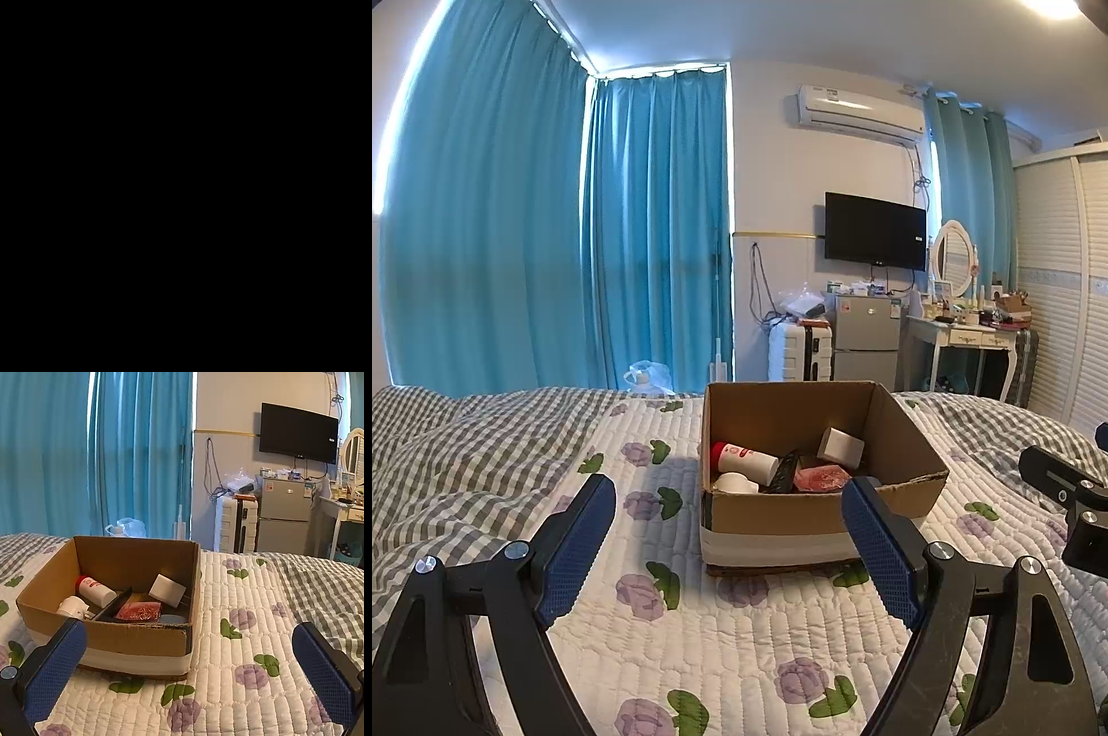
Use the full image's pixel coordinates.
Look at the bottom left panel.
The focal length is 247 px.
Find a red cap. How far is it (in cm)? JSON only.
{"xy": [79, 581], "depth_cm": 40.7}
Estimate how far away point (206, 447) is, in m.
1.99
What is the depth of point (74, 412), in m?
1.60
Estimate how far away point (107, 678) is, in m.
0.28
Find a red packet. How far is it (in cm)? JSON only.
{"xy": [138, 611], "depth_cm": 36.6}
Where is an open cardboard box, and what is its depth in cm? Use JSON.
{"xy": [136, 637], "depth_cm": 24.0}
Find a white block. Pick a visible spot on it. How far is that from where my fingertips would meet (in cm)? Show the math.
Where the fingertips would meet: pixel (193, 617), depth ≈ 12.9 cm
White block: pixel (167, 589), depth ≈ 40.1 cm
Forward = object depth - fingertip depth = 40.1 - 12.9 = 27.2 cm
Right of the fingertips ≈ -3.9 cm
Down from the fingertips ≈ 3.0 cm
Straight-line distance = √(forward² + right² + down²) = √(27.2² + (-3.9)² + 3.0²) = 27.6 cm
